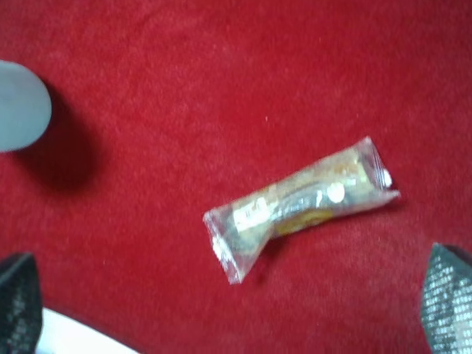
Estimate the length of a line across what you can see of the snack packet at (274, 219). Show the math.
True span ≈ 13.3 cm
Endpoints: (215, 251), (382, 164)
Apparent span = √((382 − 215)² + (251 − 164)²) = 188 px
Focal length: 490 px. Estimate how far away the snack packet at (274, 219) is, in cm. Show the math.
Depth = focal length × true span ÷ apparent span = 490 × 13.3 ÷ 188 = 34.7 cm
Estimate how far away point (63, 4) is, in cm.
38.8
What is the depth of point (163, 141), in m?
0.386
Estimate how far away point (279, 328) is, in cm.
38.4
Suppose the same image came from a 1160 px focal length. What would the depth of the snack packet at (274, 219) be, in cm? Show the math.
Depth = focal length × true span ÷ apparent span = 1160 × 13.3 ÷ 188 = 82.1 cm
